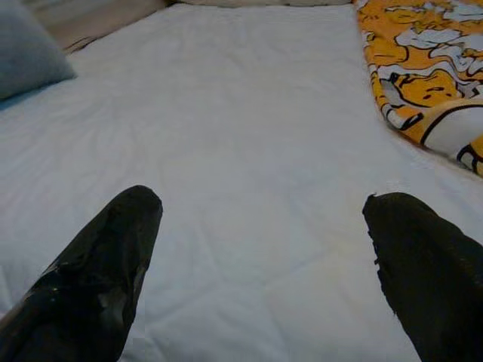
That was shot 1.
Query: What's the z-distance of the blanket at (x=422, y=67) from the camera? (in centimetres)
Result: I'd say 59.3 centimetres.
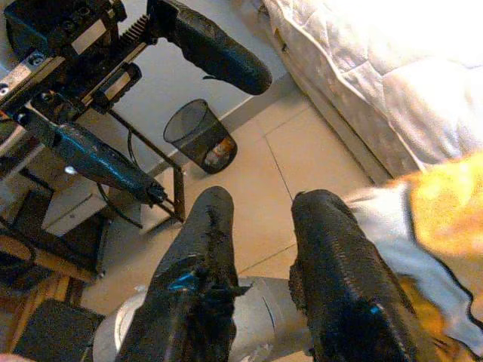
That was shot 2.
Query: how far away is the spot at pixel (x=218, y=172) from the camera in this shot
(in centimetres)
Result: Roughly 147.1 centimetres.
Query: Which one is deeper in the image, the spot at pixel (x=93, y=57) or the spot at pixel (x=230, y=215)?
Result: The spot at pixel (x=93, y=57) is more distant.
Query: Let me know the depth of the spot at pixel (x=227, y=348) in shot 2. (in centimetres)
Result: Around 6.8 centimetres.
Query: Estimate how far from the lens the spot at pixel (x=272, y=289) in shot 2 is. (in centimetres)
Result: It's about 32.2 centimetres away.
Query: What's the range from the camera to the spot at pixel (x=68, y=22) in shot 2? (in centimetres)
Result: The spot at pixel (x=68, y=22) in shot 2 sits about 14.3 centimetres away.
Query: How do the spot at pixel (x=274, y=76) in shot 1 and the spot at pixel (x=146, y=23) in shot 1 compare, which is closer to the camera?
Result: That would be the spot at pixel (x=274, y=76) in shot 1.
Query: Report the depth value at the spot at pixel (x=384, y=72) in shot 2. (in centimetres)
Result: Roughly 39.5 centimetres from the viewpoint.
